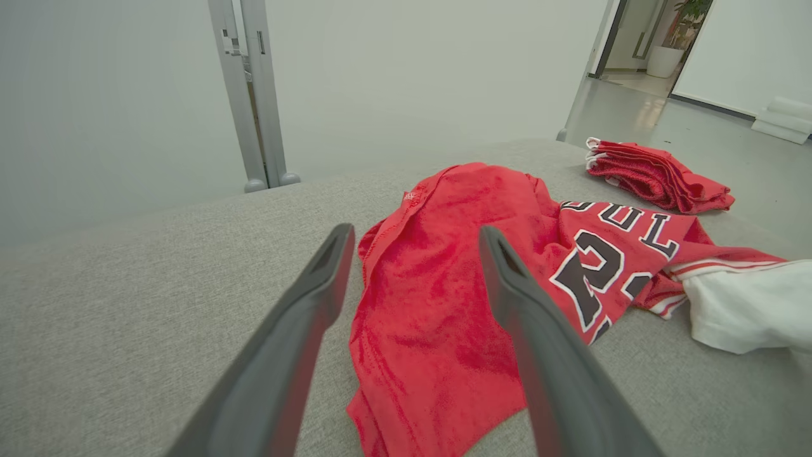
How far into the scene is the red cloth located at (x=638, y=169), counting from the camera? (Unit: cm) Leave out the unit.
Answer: 39
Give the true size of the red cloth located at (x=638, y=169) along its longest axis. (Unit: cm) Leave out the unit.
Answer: 19
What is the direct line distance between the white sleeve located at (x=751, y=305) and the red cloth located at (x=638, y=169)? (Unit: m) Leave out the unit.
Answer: 0.23
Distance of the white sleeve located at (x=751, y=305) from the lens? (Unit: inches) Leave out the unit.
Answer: 8
